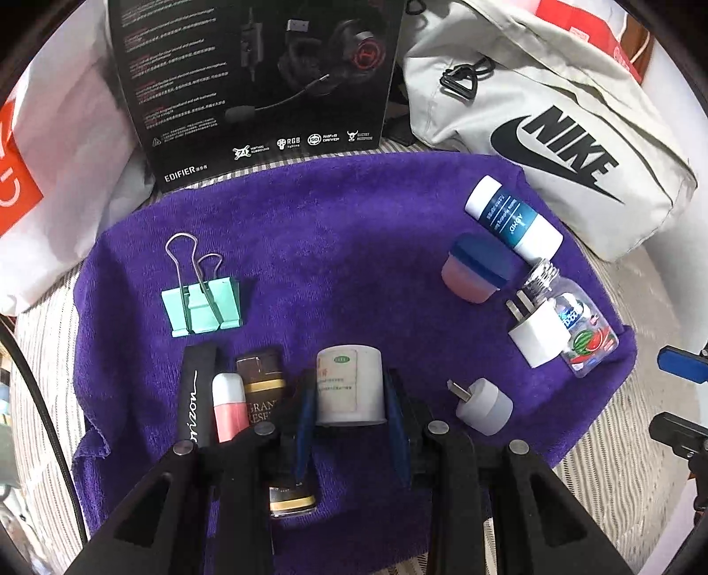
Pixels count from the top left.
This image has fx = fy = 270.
- How should the purple towel at (335, 248) be displaced, using the camera's left/right, up/down and forward/back directions, so that it sits where the small white labelled jar at (350, 372) is?
- right by 0.9 cm, down by 6.1 cm, back by 6.0 cm
- Is the small white labelled jar slimmer than 1.2 cm? (yes/no)
- no
